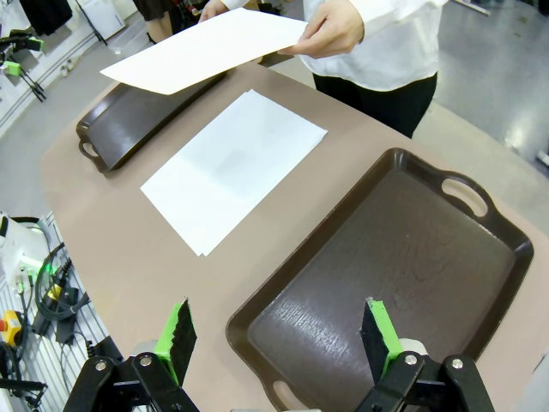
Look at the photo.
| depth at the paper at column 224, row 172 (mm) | 542 |
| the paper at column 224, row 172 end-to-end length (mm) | 307 |
